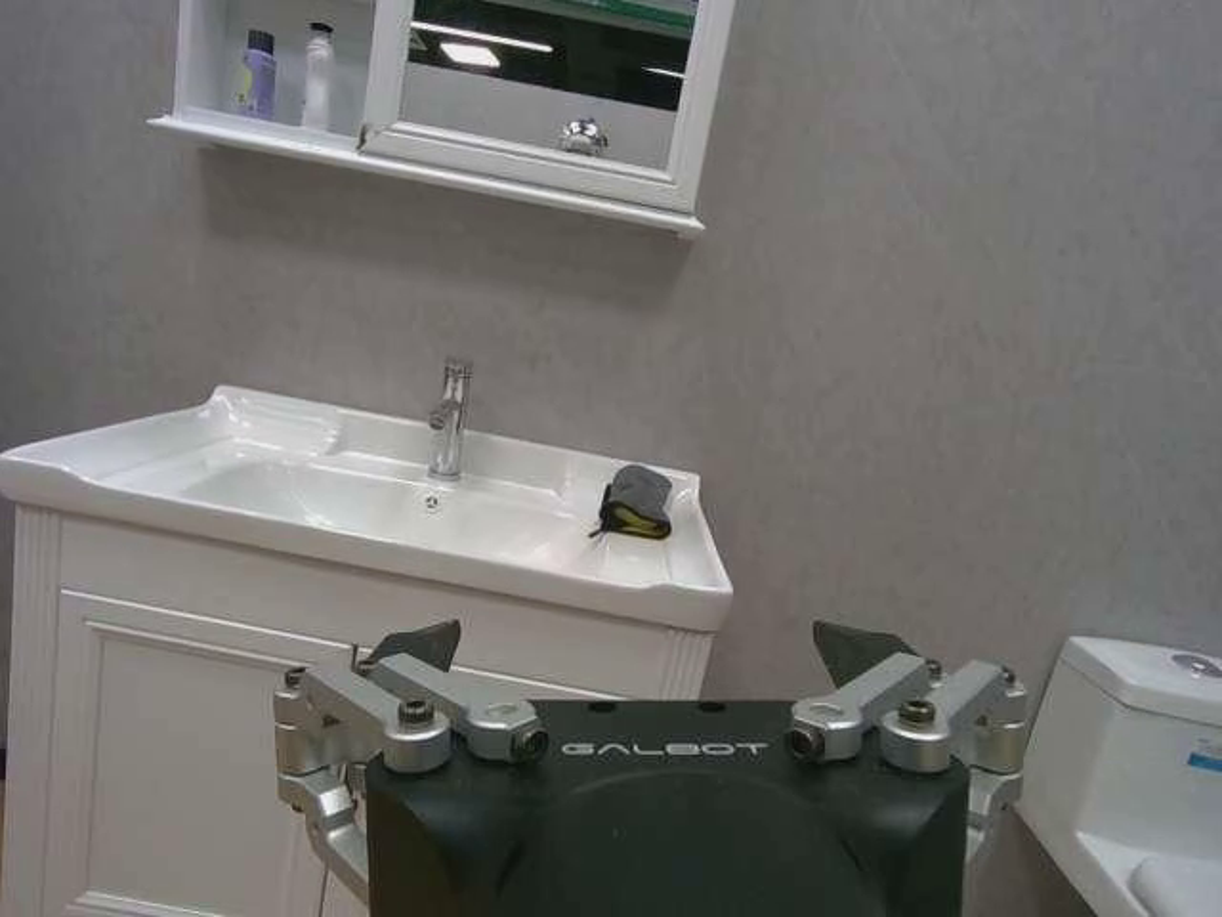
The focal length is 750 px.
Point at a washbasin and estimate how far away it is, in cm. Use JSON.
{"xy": [256, 469], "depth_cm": 106.3}
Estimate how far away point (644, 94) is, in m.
1.045
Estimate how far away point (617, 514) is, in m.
1.075
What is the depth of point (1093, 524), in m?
1.224
